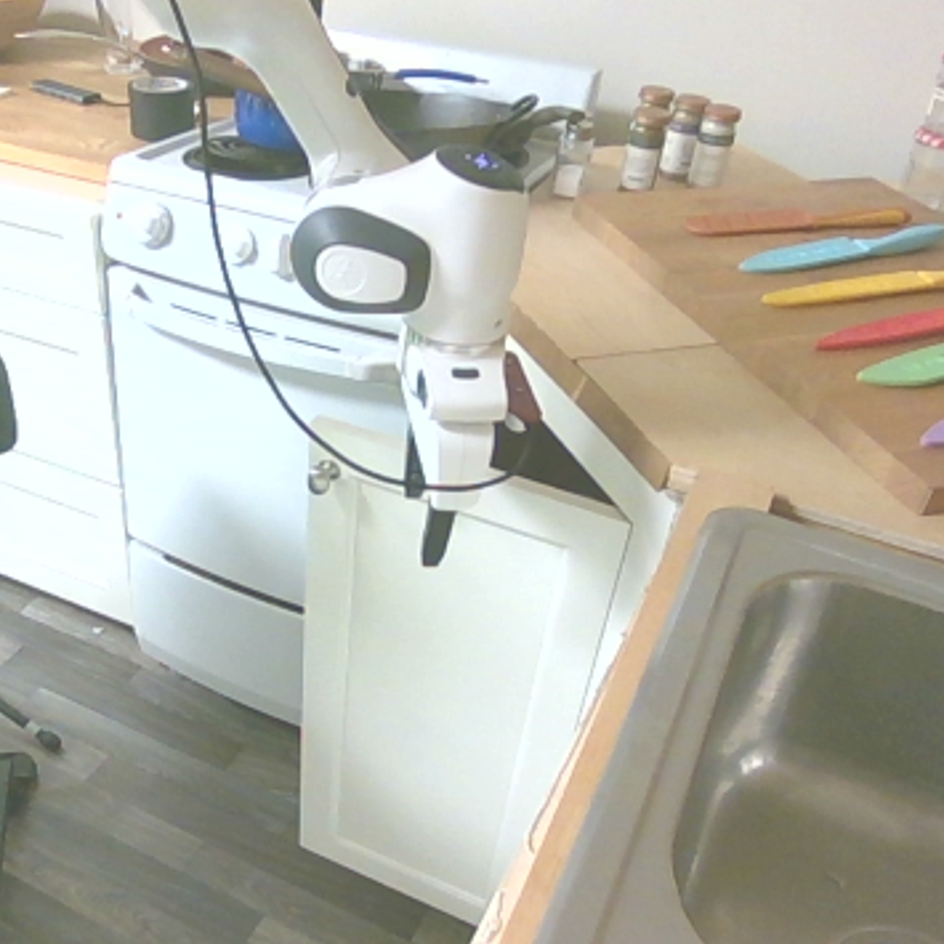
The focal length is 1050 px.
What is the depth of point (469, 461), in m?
0.822
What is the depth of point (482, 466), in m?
0.826
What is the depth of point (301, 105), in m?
0.829
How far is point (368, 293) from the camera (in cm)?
78.7
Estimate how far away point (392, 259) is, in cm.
76.7
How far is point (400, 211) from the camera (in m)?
0.766
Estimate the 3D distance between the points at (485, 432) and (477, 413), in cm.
2.0
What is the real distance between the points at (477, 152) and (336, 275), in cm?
13.6
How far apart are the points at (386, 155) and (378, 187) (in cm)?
9.1
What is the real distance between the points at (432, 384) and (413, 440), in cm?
16.5
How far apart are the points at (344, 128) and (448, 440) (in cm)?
26.6
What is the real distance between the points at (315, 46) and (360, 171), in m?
0.097
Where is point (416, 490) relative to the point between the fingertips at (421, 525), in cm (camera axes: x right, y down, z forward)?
-0.3, -3.4, 2.4
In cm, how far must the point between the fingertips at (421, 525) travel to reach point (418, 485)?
4.4
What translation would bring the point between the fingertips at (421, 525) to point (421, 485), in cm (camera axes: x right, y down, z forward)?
0.2, -3.9, 2.1
